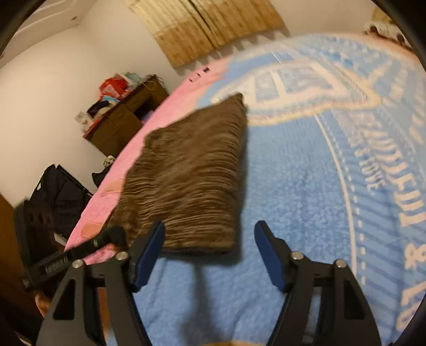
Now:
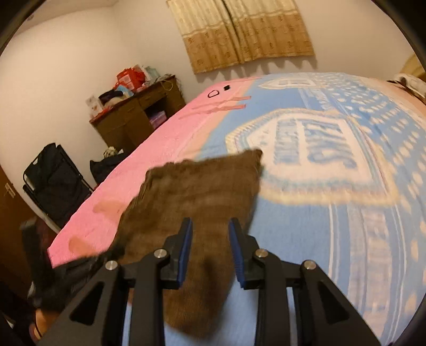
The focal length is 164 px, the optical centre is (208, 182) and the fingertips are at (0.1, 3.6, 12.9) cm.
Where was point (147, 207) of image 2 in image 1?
[149, 161]
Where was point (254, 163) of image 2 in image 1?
[237, 100]
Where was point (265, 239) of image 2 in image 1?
[262, 151]
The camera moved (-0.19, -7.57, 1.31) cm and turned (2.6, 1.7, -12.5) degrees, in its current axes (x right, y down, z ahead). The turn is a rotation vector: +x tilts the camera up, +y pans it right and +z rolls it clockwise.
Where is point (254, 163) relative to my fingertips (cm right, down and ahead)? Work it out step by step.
Match in image 1: (237, 100)
Lens distortion: too large to triangulate
Depth ≈ 22.6 cm
Right of the camera ≈ 6.6 cm
Down from the camera ≈ -2.7 cm
From the fingertips = (right, down, depth) - fingertips = (6.6, -2.7, 22.6) - (0.1, 3.6, 12.9) = (6.5, -6.3, 9.7) cm
Is that point where the fingertips would close? no
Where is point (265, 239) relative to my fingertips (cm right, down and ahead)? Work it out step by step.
Match in image 1: (262, 151)
Lens distortion: too large to triangulate
Depth ≈ 16.5 cm
Right of the camera ≈ 6.3 cm
Down from the camera ≈ 6.3 cm
From the fingertips = (right, down, depth) - fingertips = (6.3, 6.3, 16.5) - (0.1, 3.6, 12.9) = (6.2, 2.7, 3.6) cm
Is that point where the fingertips would close? no
